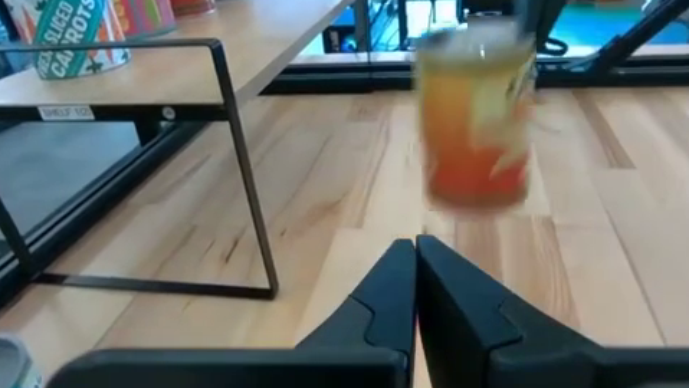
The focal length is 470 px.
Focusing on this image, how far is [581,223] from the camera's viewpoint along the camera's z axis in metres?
0.373

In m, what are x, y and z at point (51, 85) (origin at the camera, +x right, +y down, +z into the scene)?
(-0.200, -0.074, 0.323)

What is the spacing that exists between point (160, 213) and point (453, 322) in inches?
16.75

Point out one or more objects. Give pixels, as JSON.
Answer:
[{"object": "orange-labelled can", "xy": [476, 118]}]

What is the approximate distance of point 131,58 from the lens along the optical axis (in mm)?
366

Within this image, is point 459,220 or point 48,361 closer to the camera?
point 48,361

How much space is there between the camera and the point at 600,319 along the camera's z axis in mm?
292

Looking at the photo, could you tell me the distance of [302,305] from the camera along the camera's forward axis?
33.2 centimetres

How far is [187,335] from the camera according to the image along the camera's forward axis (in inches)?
12.60

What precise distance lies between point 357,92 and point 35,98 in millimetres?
434

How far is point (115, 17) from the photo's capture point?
344 mm

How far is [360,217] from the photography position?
16.29 inches

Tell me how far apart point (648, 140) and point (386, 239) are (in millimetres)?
315

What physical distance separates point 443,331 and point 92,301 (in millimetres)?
349

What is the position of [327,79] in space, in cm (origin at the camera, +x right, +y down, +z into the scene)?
(-2.4, -16.6, 67.1)

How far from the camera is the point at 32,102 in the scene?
295mm

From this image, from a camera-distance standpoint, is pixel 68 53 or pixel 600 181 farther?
pixel 600 181

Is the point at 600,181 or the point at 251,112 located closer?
the point at 600,181
